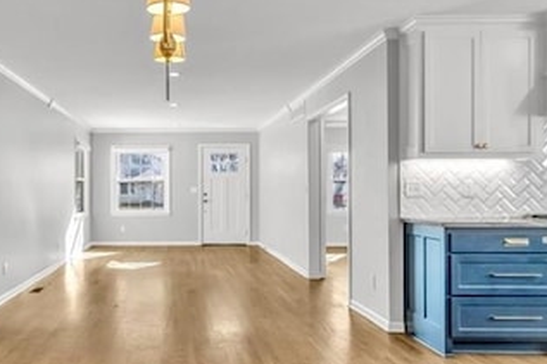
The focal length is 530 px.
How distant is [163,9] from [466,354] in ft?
10.6

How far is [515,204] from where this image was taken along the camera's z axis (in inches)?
181

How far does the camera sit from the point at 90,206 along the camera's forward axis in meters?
9.95

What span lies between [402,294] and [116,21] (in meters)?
3.07

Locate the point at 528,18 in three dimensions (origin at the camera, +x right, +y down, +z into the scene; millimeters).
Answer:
(1829, -1211, 4429)

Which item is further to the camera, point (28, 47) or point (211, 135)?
point (211, 135)

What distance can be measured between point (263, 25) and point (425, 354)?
8.68 feet

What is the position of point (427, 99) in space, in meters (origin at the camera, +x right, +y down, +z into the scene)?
(1.11, -0.62, 4.32)

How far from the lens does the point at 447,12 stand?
422 centimetres

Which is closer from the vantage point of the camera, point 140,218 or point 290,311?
point 290,311

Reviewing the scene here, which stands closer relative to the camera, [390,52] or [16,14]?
[16,14]

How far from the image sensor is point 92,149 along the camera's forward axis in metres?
10.0

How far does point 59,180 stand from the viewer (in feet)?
24.0

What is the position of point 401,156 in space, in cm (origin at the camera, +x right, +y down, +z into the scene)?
(96, -20, 450)

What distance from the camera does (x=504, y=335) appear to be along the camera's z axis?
4010 millimetres

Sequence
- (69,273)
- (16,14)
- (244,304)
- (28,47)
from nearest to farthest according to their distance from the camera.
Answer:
(16,14) → (28,47) → (244,304) → (69,273)

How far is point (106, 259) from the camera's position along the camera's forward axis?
27.0 ft

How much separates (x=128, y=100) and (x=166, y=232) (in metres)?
3.84

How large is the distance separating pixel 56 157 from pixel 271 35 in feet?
13.5

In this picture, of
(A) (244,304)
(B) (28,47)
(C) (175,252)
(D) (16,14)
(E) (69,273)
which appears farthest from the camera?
(C) (175,252)

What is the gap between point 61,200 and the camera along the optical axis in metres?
7.47

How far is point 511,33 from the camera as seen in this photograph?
444 cm

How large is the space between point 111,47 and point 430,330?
11.2 ft
